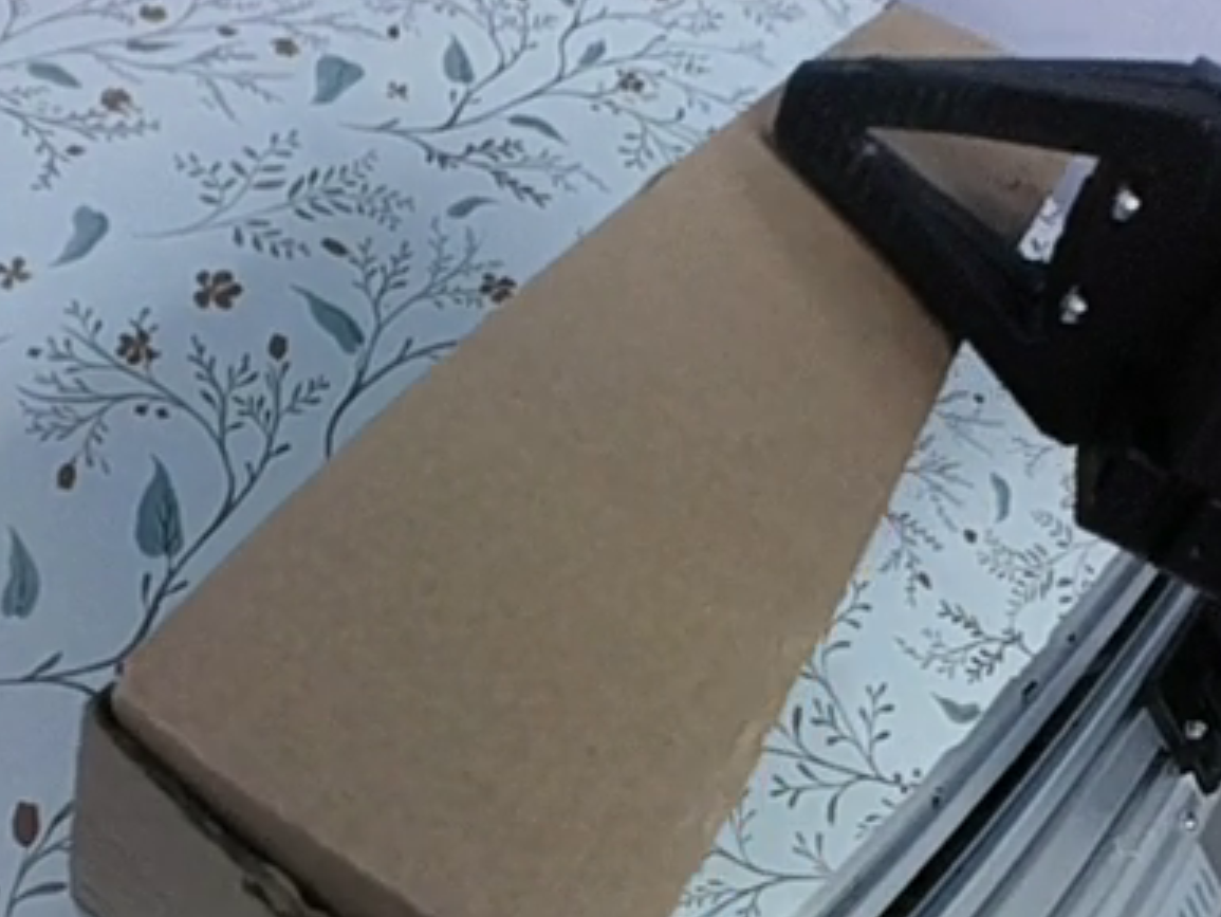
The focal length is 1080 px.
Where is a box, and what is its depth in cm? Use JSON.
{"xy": [410, 778], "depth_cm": 10.7}
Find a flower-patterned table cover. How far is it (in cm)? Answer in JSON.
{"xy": [30, 198], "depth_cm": 31.3}
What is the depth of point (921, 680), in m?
0.411
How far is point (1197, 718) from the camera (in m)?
0.478
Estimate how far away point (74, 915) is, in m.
0.250
